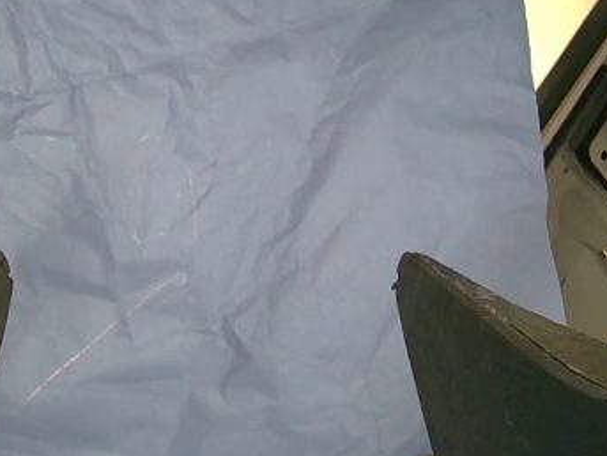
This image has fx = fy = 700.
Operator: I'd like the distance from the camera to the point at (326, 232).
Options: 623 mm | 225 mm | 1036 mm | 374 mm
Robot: 374 mm
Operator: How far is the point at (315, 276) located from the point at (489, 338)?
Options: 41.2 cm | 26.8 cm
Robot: 26.8 cm
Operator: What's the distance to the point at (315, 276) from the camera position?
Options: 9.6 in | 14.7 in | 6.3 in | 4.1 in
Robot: 14.7 in
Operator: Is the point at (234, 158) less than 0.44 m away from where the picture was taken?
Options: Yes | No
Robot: Yes
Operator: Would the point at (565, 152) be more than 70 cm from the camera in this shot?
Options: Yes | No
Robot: No
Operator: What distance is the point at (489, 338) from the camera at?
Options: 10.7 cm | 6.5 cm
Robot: 10.7 cm
